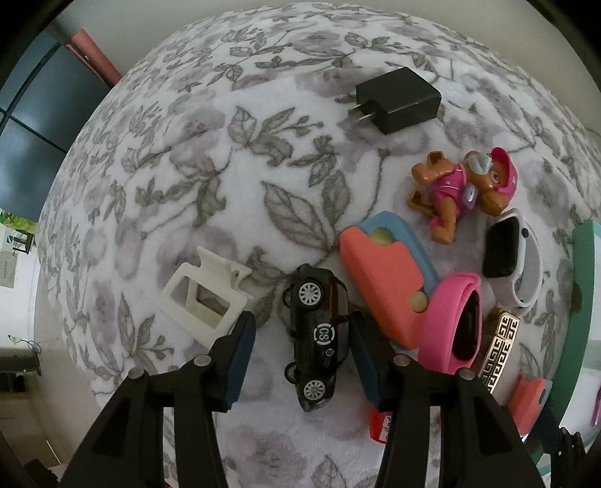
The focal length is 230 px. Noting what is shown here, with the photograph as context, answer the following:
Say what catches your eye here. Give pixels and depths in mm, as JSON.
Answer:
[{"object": "toy car", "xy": [316, 338], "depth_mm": 99}]

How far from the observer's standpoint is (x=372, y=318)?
12.0 cm

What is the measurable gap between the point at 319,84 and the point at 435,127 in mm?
98

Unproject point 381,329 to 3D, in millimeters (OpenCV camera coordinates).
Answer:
(42, 36, 108)

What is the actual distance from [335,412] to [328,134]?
0.18 metres

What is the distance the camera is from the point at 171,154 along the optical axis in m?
0.17

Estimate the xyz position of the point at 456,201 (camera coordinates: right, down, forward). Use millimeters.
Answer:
(86, -31, 103)

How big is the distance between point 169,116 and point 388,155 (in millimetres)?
231

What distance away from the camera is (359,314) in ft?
0.35

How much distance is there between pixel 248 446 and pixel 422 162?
0.23 metres

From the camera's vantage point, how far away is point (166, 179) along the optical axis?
170 mm

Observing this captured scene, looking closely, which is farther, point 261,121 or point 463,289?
point 261,121

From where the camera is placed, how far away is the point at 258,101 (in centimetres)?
16.0

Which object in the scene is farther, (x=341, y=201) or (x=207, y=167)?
(x=207, y=167)

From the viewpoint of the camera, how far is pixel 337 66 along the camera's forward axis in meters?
0.16

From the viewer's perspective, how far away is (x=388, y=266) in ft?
0.34

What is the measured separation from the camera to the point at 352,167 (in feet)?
0.46

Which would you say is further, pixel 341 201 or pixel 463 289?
pixel 341 201
